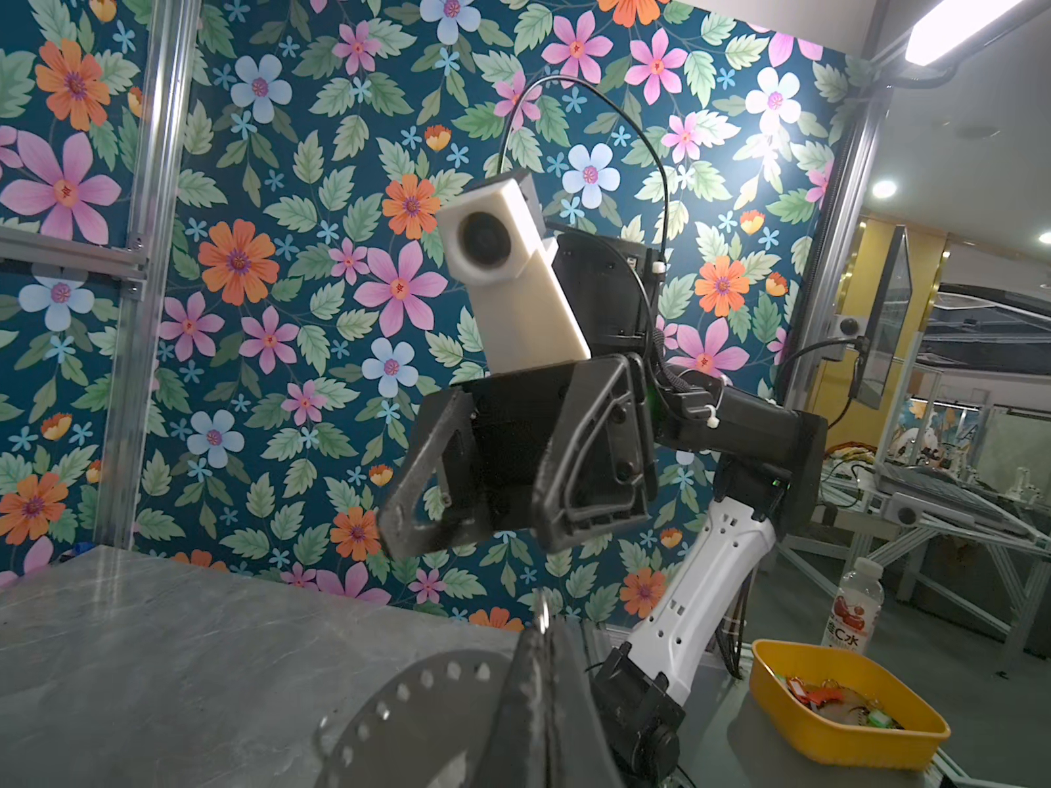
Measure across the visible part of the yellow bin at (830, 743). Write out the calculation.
True size ≈ 25.8 cm
Edge pixels: (754, 696), (945, 720)
Apparent size = √((945 − 754)² + (720 − 696)²) = 193 px
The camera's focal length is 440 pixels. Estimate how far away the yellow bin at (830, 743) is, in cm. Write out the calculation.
Depth = focal length × true size / apparent size = 440 × 25.8 / 193 = 58.8 cm
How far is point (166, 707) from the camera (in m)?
0.447
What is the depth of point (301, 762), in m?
0.429
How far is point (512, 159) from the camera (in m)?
0.677
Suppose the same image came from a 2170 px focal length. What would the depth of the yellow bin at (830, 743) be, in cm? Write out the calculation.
Depth = focal length × true size / apparent size = 2170 × 25.8 / 193 = 290.1 cm
